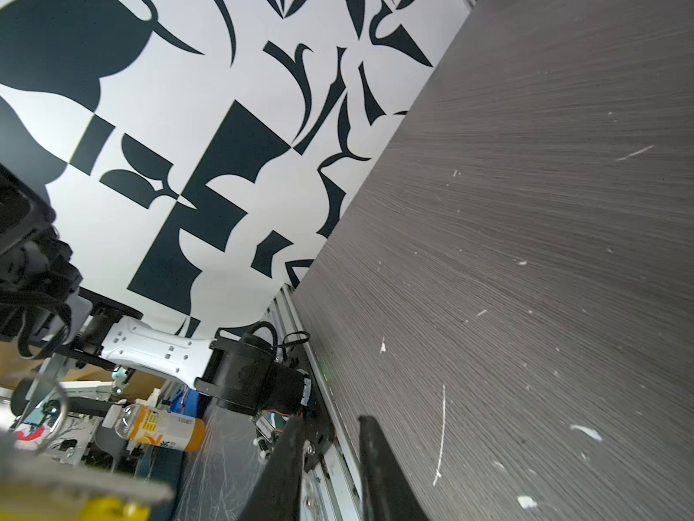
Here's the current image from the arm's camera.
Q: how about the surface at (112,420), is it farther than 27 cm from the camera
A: Yes.
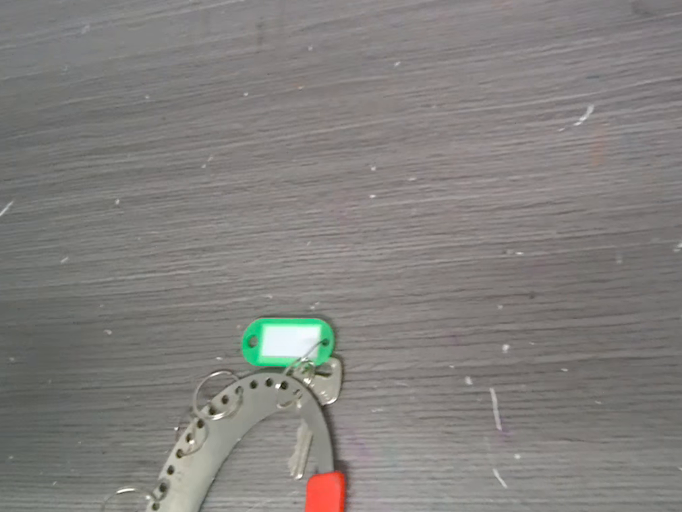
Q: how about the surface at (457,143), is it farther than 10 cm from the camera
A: Yes.
